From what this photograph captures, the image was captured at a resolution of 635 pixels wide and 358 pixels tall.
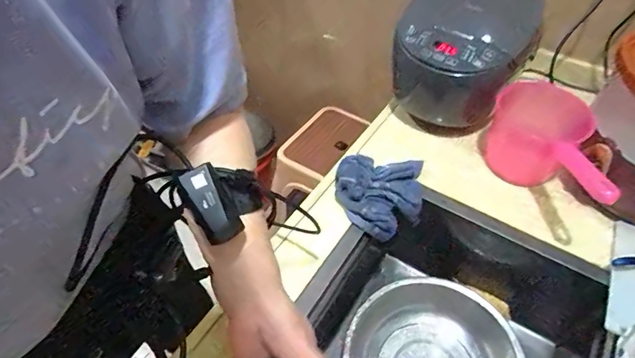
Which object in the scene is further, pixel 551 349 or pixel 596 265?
pixel 551 349

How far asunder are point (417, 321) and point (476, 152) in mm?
331

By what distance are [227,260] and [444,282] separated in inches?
18.24

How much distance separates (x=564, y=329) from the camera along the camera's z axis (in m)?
0.685

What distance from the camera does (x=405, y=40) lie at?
0.675 metres

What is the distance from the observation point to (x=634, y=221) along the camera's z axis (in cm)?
61.1

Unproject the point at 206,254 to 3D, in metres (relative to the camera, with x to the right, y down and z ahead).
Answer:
(-0.109, 0.075, 0.406)

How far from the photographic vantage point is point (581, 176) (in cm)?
52.1

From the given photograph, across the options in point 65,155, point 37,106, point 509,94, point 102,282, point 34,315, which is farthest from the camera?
point 509,94

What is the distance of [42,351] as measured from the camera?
1.282 ft

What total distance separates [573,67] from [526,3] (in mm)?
283

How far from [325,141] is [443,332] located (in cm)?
67.1

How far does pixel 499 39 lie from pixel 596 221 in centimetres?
36.2

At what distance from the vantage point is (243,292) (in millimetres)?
400

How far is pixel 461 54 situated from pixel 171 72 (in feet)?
1.568

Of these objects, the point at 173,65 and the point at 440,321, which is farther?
the point at 440,321

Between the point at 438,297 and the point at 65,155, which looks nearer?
the point at 65,155

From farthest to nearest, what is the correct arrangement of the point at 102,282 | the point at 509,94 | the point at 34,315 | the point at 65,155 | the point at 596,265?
1. the point at 509,94
2. the point at 596,265
3. the point at 102,282
4. the point at 34,315
5. the point at 65,155

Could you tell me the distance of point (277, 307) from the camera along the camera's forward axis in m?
0.400

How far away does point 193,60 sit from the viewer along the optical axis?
322 millimetres

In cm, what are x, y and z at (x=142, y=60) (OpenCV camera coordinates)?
(-11.9, -8.0, 28.4)

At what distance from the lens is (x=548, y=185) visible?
691 millimetres

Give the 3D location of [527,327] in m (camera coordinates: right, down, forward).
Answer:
(0.385, 0.272, 0.729)
